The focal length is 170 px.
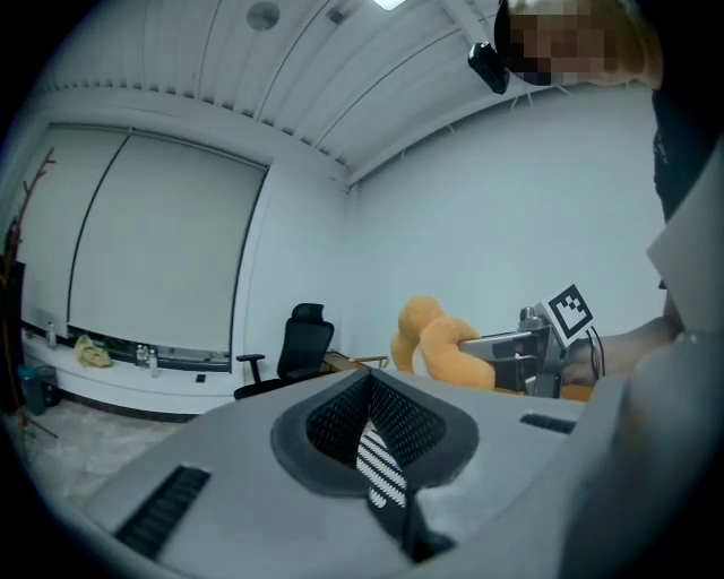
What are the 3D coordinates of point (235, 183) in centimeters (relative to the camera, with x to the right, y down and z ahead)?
(-128.8, -102.6, 132.9)

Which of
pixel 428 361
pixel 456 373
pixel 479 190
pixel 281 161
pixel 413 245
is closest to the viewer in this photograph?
pixel 456 373

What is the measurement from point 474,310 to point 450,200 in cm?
79.8

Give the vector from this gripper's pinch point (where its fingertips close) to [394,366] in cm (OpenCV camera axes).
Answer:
(22.0, 56.7, 111.3)

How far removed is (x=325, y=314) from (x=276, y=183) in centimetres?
142.6

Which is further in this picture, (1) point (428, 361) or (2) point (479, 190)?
(2) point (479, 190)

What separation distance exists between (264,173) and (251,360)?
1.86 m

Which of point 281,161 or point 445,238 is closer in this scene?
point 445,238

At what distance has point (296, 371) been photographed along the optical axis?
890 mm

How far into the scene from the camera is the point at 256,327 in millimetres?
1285

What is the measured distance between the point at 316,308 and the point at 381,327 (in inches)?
22.54

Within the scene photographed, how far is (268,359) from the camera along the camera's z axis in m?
1.32

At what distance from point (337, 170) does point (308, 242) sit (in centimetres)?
104.4

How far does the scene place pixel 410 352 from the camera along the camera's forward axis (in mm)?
308

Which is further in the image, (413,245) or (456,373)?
(413,245)

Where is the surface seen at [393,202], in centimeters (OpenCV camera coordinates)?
(27.7, -79.8, 154.3)

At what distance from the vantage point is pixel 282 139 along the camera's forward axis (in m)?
1.40

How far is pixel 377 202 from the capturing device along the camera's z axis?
5.647 feet

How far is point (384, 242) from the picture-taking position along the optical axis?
5.076ft

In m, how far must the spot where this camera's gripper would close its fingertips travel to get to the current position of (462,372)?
0.12

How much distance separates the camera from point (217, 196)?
48.03 inches

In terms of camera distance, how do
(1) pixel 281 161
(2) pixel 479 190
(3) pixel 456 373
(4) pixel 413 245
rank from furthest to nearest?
(1) pixel 281 161 > (4) pixel 413 245 > (2) pixel 479 190 > (3) pixel 456 373

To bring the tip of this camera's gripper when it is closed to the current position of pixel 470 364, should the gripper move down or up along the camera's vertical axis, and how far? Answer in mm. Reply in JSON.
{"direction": "down", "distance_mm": 38}

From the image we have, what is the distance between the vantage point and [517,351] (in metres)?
0.16

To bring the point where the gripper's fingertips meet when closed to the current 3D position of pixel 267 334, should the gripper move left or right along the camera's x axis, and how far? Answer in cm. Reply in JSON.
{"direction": "left", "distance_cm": 84.5}

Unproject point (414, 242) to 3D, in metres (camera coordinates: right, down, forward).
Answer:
(0.396, -0.341, 1.298)

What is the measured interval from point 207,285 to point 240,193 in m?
0.94
